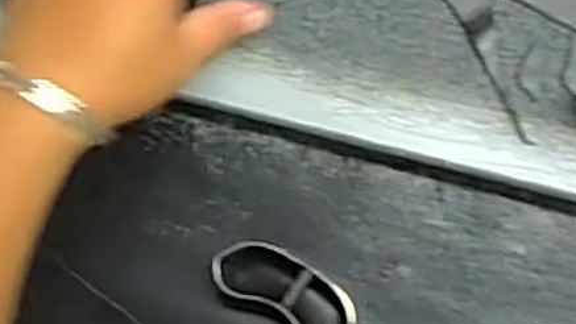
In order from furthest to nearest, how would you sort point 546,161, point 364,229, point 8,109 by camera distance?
point 364,229, point 546,161, point 8,109

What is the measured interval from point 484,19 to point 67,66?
0.20 meters

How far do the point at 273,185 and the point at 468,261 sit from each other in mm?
114

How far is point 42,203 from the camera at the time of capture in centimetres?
38.3

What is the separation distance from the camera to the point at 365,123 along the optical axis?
45.5 centimetres

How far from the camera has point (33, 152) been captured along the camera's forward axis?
0.38 meters

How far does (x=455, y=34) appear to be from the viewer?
451mm

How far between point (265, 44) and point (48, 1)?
0.12 m

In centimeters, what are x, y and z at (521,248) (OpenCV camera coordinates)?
(12.4, 4.6, 46.8)

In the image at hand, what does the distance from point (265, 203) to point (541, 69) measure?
161 millimetres

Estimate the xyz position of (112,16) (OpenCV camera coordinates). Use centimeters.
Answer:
(-7.5, -6.2, 38.7)

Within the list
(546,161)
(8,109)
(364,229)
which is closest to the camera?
(8,109)

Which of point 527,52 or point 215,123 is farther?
point 215,123

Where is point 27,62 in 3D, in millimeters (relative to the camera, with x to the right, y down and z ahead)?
(-109, -41, 378)

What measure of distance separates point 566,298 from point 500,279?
1.40 inches

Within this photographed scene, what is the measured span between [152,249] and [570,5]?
25.2 cm

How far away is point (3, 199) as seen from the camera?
1.215ft

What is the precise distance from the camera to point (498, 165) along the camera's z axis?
0.44 meters

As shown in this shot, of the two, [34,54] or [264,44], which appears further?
[264,44]

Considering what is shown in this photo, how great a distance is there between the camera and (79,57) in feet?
1.25

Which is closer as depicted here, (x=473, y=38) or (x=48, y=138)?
(x=48, y=138)

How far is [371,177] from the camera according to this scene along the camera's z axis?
0.48 m

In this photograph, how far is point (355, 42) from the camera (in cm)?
45.9
